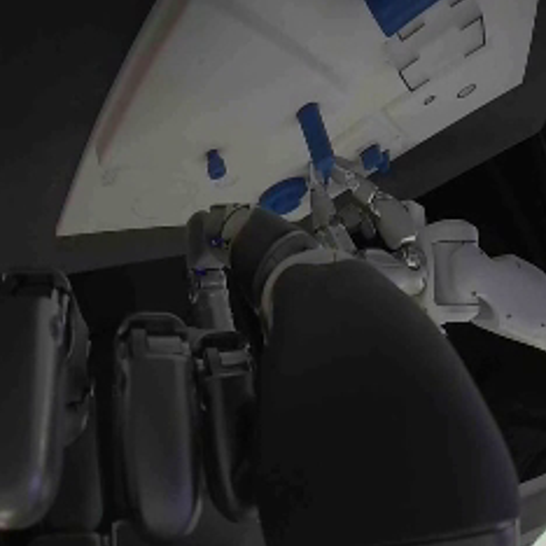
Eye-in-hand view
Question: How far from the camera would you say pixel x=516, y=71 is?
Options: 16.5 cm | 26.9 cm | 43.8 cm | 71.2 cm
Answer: 26.9 cm

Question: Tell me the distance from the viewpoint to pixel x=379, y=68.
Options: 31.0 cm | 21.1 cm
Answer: 21.1 cm

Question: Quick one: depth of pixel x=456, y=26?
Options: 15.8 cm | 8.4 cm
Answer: 15.8 cm

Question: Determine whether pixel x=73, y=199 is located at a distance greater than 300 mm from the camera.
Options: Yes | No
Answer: No

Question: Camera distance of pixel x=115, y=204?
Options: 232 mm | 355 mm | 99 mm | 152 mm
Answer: 232 mm

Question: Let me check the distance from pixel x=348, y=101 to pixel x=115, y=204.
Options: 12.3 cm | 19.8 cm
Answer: 19.8 cm

